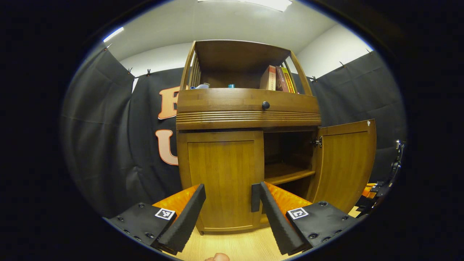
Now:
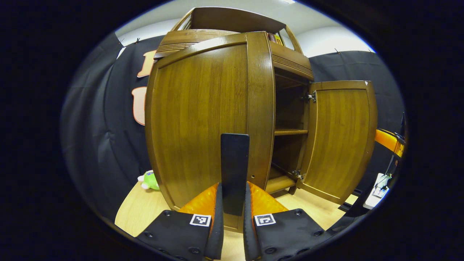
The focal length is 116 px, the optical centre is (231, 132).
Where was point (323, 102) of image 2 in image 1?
[327, 147]
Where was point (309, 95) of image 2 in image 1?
[317, 141]
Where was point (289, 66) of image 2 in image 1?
[296, 119]
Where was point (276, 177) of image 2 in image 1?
hidden
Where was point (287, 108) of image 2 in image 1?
[298, 149]
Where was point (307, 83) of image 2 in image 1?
[315, 129]
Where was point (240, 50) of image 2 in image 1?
[250, 147]
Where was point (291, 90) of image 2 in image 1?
[302, 133]
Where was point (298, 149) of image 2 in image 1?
[307, 185]
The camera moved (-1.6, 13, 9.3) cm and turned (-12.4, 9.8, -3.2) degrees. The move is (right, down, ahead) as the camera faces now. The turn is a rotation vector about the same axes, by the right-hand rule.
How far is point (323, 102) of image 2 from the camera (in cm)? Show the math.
In image 1: (327, 147)
Lens distortion: too large to triangulate
Estimated depth ≈ 30.3 cm
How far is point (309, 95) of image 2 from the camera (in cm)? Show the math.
In image 1: (317, 141)
Lens distortion: too large to triangulate
Estimated depth ≈ 35.2 cm
